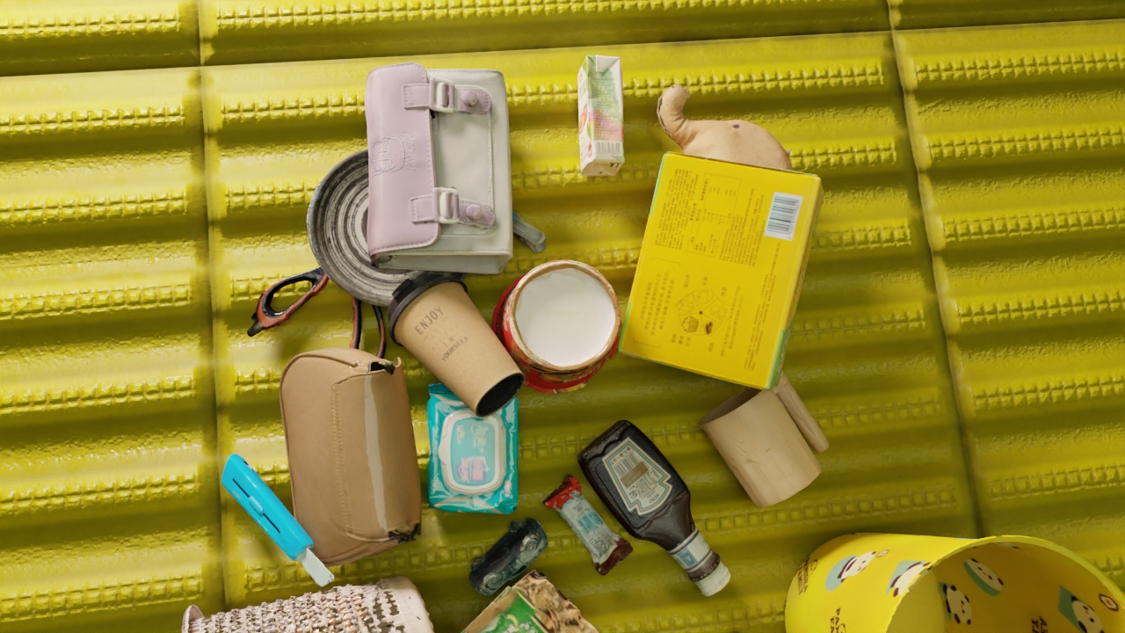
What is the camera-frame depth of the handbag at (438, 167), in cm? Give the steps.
Edge pixels: (441, 69), (441, 271)
True size parallel to the image plane ≈ 20.6 cm
Size in pixels = 271 - 69 = 202 px
Focal length ≈ 810 px
Distance = focal length * true size / size in pixels = 810 * 20.6 / 202 = 82.6 cm
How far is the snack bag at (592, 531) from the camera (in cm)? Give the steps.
Edge pixels: (556, 488), (618, 562)
True size parallel to the image plane ≈ 10.0 cm
Size in pixels = sqrt((618 - 556)^2 + (562 - 488)^2) = 97 px
Distance = focal length * true size / size in pixels = 810 * 10.0 / 97 = 83.5 cm
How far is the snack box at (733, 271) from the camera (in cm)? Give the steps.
Edge pixels: (745, 164), (695, 373)
True size parallel to the image plane ≈ 21.4 cm
Size in pixels = sqrt((745 - 695)^2 + (373 - 164)^2) = 215 px
Distance = focal length * true size / size in pixels = 810 * 21.4 / 215 = 80.6 cm
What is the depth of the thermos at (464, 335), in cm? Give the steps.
Edge pixels: (410, 278), (493, 413)
True size parallel to the image plane ≈ 15.7 cm
Size in pixels = sqrt((493 - 410)^2 + (413 - 278)^2) = 158 px
Distance = focal length * true size / size in pixels = 810 * 15.7 / 158 = 80.5 cm
